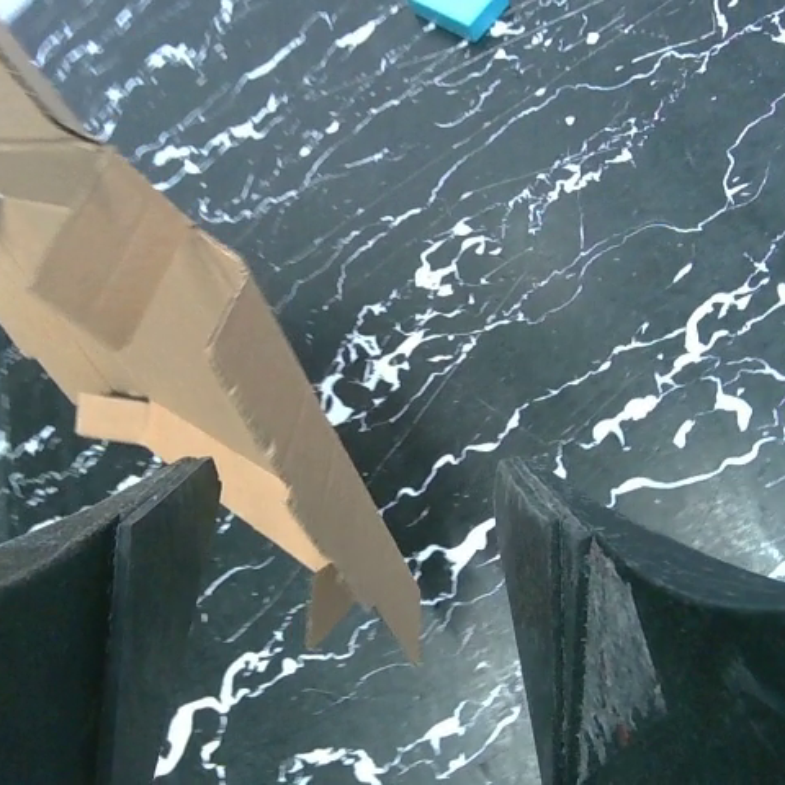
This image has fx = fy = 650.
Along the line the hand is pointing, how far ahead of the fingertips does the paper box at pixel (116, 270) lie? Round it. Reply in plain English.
4 cm forward.
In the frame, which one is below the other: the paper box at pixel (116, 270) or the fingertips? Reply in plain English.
The fingertips appear below the paper box at pixel (116, 270) in the frame.
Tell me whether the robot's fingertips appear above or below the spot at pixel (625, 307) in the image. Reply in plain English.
In the image, the robot's fingertips are below the spot at pixel (625, 307).
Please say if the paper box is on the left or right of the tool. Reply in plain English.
I'm going with left.
